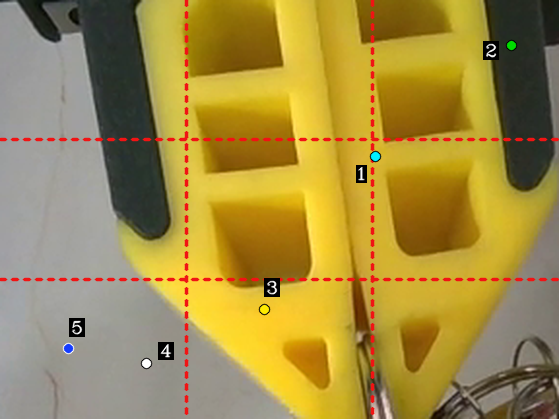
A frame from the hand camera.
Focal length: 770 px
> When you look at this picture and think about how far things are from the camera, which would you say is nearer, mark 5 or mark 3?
mark 3
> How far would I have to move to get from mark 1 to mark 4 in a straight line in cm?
20.3
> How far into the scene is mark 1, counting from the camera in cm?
8.8
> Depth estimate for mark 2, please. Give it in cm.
8.8
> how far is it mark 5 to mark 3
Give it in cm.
20.4
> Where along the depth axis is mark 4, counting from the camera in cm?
27.3
